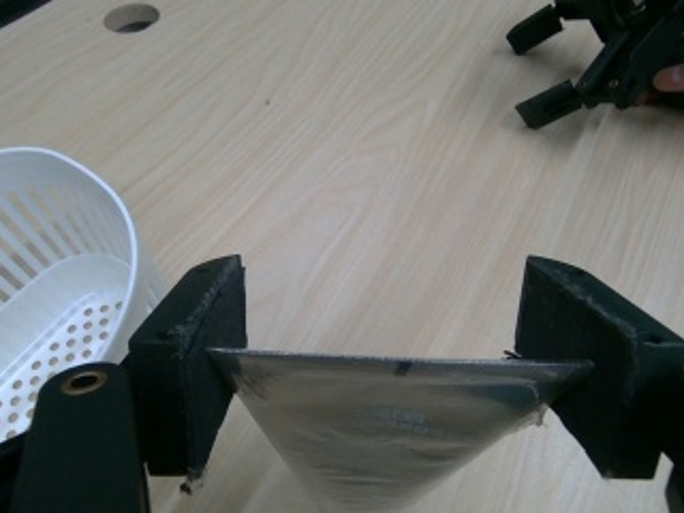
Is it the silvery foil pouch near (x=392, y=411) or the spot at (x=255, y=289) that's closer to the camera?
silvery foil pouch near (x=392, y=411)
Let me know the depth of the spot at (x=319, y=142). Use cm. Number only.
33.9
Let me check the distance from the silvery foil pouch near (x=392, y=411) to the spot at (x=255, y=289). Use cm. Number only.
20.7
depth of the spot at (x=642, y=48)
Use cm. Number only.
29.2
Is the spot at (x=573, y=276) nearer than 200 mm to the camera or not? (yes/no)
Yes.
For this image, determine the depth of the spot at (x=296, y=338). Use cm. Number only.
25.5
